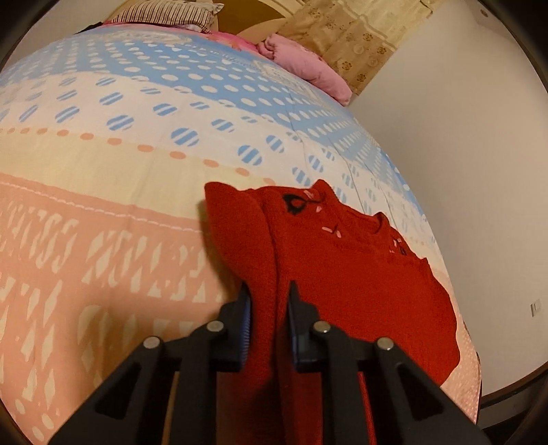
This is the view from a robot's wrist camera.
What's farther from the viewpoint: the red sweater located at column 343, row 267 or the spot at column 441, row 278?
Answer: the spot at column 441, row 278
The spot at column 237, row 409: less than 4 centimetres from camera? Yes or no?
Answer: no
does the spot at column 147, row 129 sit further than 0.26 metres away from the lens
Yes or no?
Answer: no
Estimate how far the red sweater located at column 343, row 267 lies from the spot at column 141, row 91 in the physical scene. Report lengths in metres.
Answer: 0.315 metres
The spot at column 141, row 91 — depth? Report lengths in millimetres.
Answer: 185 millimetres
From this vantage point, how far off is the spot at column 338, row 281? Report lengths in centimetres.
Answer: 17.1 centimetres
